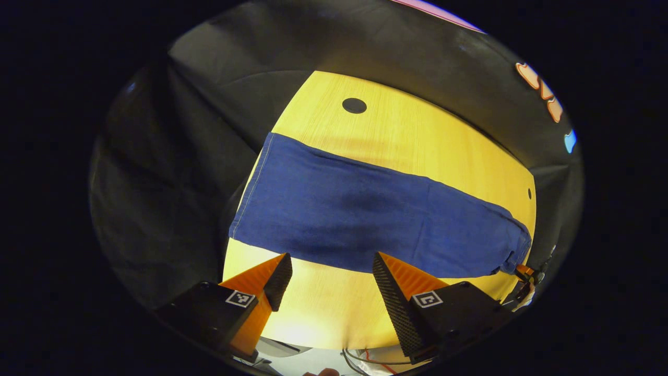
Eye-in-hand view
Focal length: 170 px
[request] Estimate the distance between the camera and point (x=434, y=196).
(A) 21 inches
(B) 9 inches
(C) 6 inches
(D) 14 inches
[reply] B
[request] quick check: point (x=375, y=147) or point (x=453, y=127) closer to cam?
(A) point (x=375, y=147)
(B) point (x=453, y=127)
[reply] A
[request] Camera-to-point (x=463, y=162) range?
(A) 10 inches
(B) 16 inches
[reply] A
[request] is the camera less than 19 inches away from point (x=412, y=99)
(A) No
(B) Yes
[reply] B
[request] Depth estimate for point (x=436, y=264), please.
(A) 4 inches
(B) 8 inches
[reply] B
[request] From where this photo was taken, how far away is point (x=239, y=121)?
(A) 18 inches
(B) 10 inches
[reply] A
[request] Measure the straight-line distance from point (x=434, y=196) to point (x=375, y=147).
(A) 17 inches
(B) 3 inches
(C) 9 inches
(D) 5 inches
[reply] D
[request] How far off is point (x=239, y=121) from point (x=412, y=99)?
(A) 21 inches
(B) 10 inches
[reply] A
